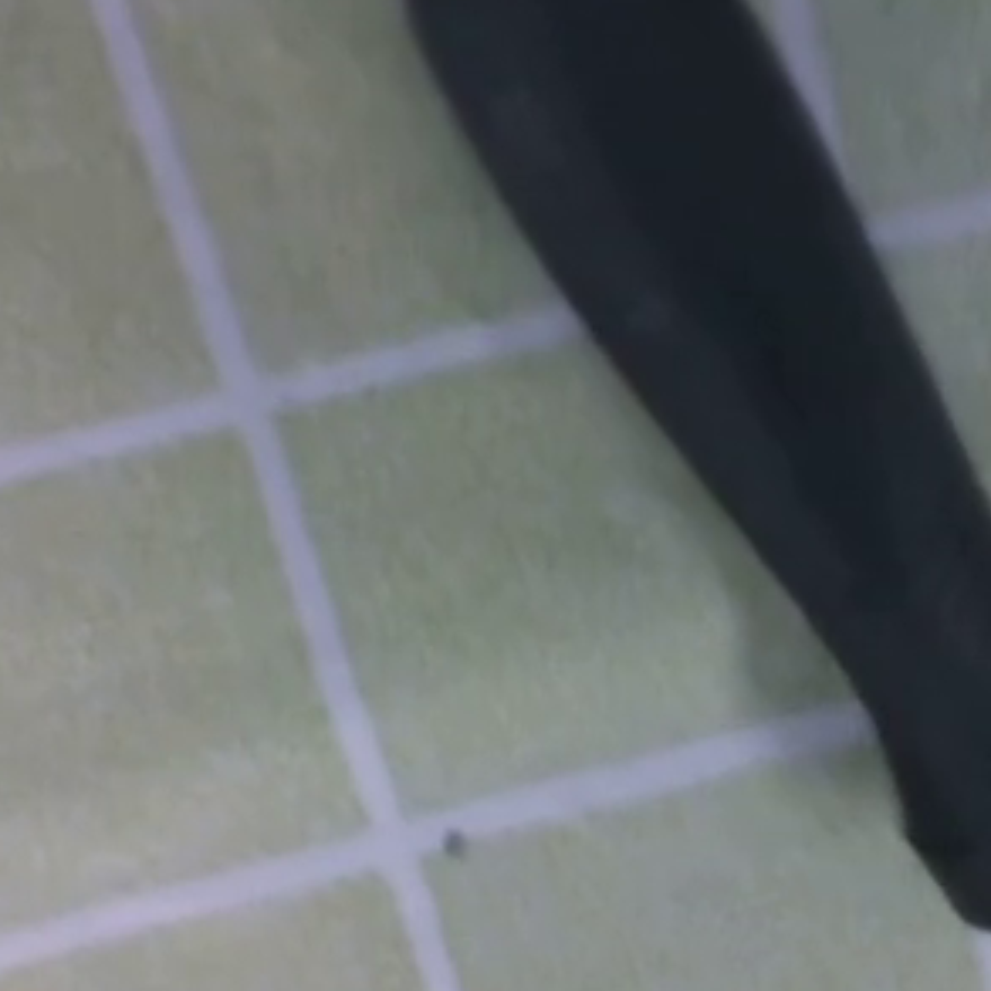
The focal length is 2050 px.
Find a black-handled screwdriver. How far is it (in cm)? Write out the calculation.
Location: (752, 380)
Edge pixels: (639, 399), (876, 261)
Size in the image = sqrt((876 - 639)^2 + (399 - 261)^2) = 274 px
Physical size: about 2.0 cm
Distance from the camera = focal length * physical size / size in the image = 2050 * 2.0 / 274 = 15.0 cm
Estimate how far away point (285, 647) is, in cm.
17.4
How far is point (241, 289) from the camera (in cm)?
16.4
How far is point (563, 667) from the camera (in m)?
0.177
